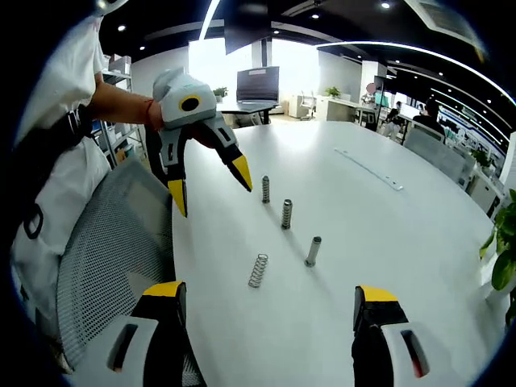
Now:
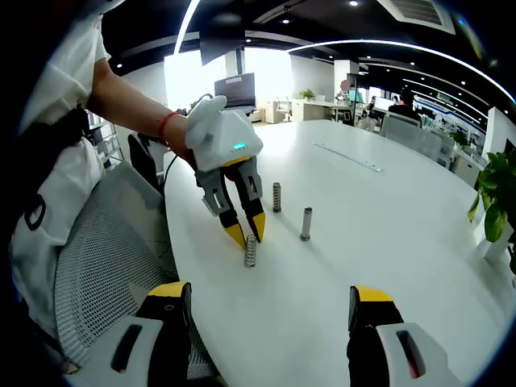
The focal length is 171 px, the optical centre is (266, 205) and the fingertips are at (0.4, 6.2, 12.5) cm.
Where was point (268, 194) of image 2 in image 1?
[278, 207]
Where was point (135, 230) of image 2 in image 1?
[140, 225]
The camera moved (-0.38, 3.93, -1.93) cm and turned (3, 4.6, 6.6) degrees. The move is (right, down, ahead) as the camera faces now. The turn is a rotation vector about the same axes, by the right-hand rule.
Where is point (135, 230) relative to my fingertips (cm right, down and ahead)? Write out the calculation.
In image 1: (140, 225)
Lens distortion: too large to triangulate
Depth by eye ≈ 24.0 cm
Right of the camera ≈ -23.6 cm
Down from the camera ≈ 4.4 cm
From the fingertips = (right, down, depth) - fingertips = (-23.6, 4.4, 24.0) - (0.4, 6.2, 12.5) = (-24.0, -1.8, 11.5) cm
Would closing now pinch that exact spot? no
